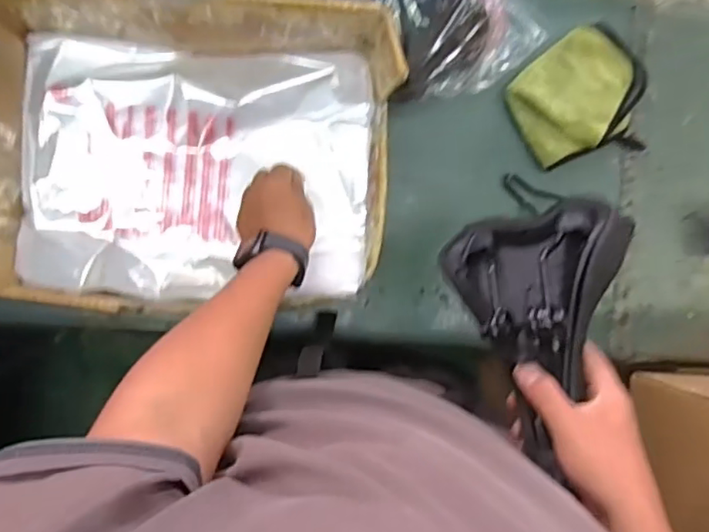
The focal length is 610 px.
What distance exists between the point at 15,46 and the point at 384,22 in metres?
0.40

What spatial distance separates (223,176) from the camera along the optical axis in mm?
732

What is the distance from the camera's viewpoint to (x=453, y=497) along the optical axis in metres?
0.32

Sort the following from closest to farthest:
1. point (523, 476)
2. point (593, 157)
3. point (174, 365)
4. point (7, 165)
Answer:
1. point (523, 476)
2. point (174, 365)
3. point (7, 165)
4. point (593, 157)

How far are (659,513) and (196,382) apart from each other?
35.1cm

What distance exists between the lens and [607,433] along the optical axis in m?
0.47

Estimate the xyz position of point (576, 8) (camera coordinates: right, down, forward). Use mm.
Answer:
(297, -347, 829)

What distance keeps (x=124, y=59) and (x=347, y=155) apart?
0.29m

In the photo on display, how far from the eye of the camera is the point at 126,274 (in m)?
0.70

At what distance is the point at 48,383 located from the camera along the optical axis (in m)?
1.28

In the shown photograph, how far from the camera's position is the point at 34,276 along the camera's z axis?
0.66 meters

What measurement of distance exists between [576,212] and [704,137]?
44.3cm

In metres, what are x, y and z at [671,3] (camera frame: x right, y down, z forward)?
(0.429, -0.357, 0.844)

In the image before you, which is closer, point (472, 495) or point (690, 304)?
point (472, 495)

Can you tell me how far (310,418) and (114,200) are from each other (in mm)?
405

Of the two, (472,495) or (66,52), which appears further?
(66,52)

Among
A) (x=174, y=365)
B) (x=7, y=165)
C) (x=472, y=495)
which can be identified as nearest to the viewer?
(x=472, y=495)

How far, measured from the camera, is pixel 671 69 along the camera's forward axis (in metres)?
0.85

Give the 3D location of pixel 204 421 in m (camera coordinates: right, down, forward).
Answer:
(-0.108, 0.112, 0.430)

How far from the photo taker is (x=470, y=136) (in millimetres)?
825

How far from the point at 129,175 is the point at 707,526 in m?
0.73

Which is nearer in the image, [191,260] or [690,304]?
[191,260]

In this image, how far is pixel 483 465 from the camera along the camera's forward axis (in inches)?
14.97
